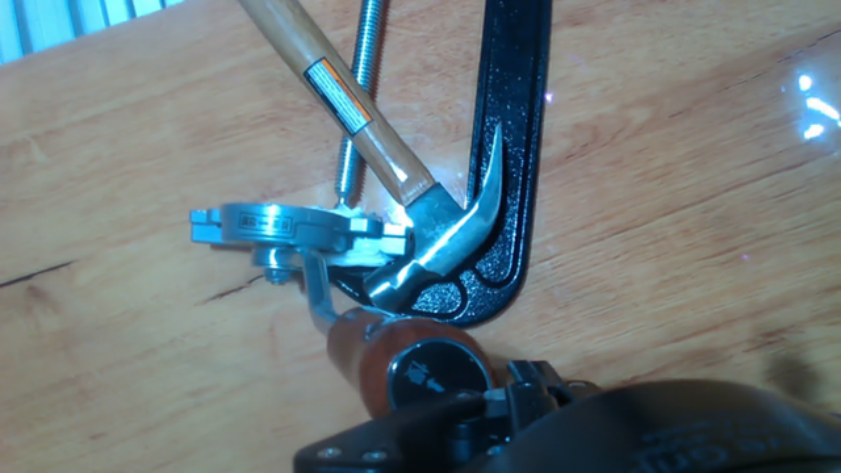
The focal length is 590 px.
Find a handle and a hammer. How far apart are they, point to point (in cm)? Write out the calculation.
Handle: at (291, 30), depth: about 39.4 cm
Hammer: at (451, 229), depth: about 37.1 cm
Gap across the image: about 16.8 cm
Depth gap = 39.4 - 37.1 = 2.3 cm
Total distance = sqrt(gap across the image^2 + depth gap^2) = sqrt(16.8^2 + 2.3^2) = 17.0 cm
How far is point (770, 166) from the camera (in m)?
0.398
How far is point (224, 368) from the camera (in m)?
0.423
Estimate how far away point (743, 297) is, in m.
0.393
